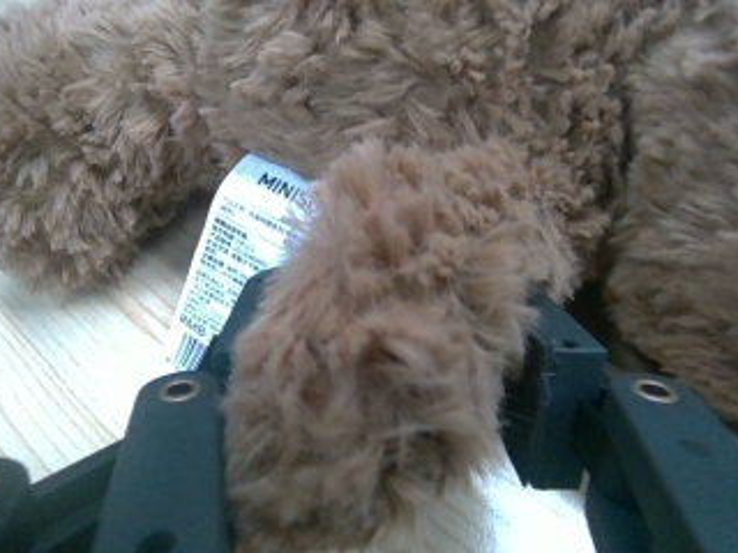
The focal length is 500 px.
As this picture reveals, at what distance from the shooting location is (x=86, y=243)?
6.05 inches

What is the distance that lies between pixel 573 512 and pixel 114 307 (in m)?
0.145

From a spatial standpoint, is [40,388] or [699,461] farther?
[40,388]

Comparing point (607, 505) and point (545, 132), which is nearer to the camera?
point (607, 505)

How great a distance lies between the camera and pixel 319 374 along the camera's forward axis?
2.48 inches

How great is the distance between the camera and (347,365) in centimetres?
6.3

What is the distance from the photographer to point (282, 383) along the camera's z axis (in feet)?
0.206

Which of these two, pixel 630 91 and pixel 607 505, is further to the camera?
pixel 630 91

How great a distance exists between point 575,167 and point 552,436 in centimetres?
6.4

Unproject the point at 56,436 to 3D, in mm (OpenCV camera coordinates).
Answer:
(-85, 44, 132)

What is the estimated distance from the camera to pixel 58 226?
14.8cm

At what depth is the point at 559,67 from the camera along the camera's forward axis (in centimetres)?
10.7

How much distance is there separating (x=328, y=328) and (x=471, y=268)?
0.077ft

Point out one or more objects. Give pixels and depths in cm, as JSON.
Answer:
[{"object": "white label", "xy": [236, 243], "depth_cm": 13.3}]

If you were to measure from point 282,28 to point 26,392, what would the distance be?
0.409 feet

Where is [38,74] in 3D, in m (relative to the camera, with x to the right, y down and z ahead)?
(-0.096, -0.059, 0.139)

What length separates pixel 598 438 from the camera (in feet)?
0.232

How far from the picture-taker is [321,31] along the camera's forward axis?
10.9 cm
